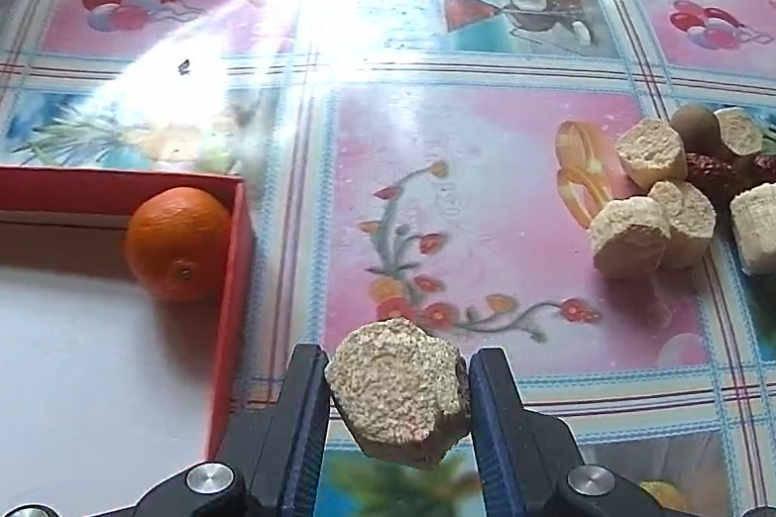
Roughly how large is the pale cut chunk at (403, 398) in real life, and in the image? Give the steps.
True size ≈ 3.0 cm
Edges: (380, 321), (424, 467)
Size in the image = sqrt((424 - 380)^2 + (467 - 321)^2) = 152 px
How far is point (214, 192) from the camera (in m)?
0.183
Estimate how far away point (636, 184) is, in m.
0.222
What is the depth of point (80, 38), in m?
0.255
